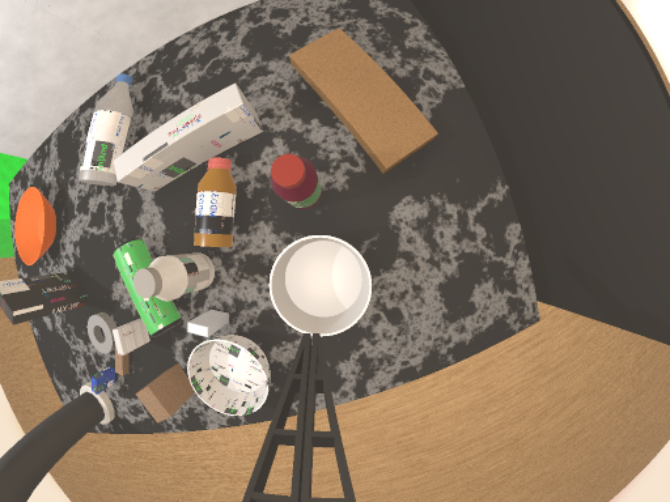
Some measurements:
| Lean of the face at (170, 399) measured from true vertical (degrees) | 0 |
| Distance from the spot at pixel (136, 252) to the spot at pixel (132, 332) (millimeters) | 119 |
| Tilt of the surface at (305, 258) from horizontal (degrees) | 0 |
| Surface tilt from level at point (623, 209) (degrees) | 90 |
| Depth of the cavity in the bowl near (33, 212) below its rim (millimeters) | 49 |
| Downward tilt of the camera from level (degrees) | 87 |
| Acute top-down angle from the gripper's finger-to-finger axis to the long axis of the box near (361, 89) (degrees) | 53 |
